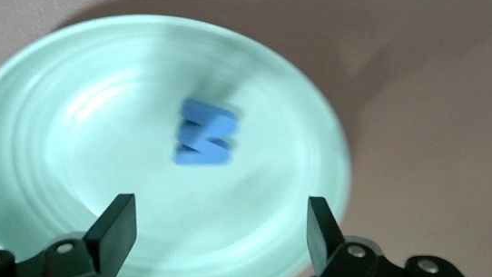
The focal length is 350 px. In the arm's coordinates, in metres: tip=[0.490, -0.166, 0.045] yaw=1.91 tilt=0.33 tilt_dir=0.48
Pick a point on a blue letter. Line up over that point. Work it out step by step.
Blue letter: at (205, 133)
Spot straight below the gripper: (222, 166)
Offset right in the image ≈ -0.008 m
Offset up in the image ≈ 0.025 m
Image right, in the arm's axes = (cos(yaw), sin(yaw)) = (cos(1.91), sin(1.91)) = (-0.333, 0.943)
Image up, in the arm's axes = (-sin(yaw), cos(yaw)) = (-0.943, -0.333)
Move = offset right * image right + offset up * image up = -0.008 * (-0.333, 0.943) + 0.025 * (-0.943, -0.333) = (-0.021, -0.016) m
Target = tip + move = (0.490, -0.166) + (-0.021, -0.016) = (0.469, -0.182) m
Length of the move = sqrt((-0.021)^2 + (-0.016)^2) = 0.026 m
Lined up before moving (within 0.02 m)? 0.026 >= 0.02, so no
